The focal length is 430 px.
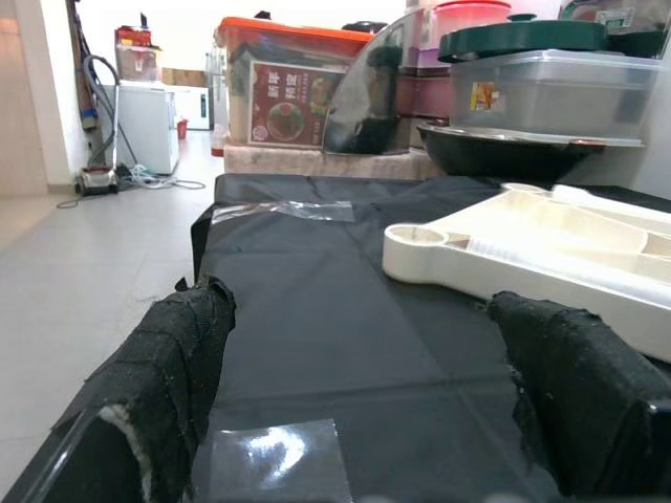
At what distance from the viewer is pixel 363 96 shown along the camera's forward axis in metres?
0.988

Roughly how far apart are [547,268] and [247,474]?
0.763ft

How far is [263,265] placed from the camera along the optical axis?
354 millimetres

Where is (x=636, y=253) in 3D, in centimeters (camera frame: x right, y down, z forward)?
(26.9, 0.5, 37.9)

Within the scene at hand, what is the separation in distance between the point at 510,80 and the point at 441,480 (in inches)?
28.92

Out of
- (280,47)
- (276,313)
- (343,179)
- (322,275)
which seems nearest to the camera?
(276,313)

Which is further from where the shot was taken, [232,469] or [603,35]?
[603,35]

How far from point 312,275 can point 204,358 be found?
266mm

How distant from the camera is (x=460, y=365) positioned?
0.249 m

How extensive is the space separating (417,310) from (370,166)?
0.736m

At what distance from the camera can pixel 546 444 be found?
79 millimetres

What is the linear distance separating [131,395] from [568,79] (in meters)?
0.812

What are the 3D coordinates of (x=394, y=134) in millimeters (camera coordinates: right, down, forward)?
(143, -285, 1071)

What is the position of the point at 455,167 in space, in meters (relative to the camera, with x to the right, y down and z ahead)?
(0.228, -0.156, 0.821)

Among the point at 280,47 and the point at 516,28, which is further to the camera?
the point at 280,47

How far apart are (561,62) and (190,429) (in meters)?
0.792

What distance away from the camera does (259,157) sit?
0.952m

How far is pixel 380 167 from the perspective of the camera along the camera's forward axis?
1.007m

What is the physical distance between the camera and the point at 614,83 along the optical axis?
71.8cm

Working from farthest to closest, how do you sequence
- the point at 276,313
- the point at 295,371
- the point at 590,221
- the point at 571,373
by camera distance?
the point at 590,221, the point at 276,313, the point at 295,371, the point at 571,373

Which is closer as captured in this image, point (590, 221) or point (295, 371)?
point (295, 371)

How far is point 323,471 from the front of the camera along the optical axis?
17.3cm

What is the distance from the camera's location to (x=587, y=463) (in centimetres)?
6.9
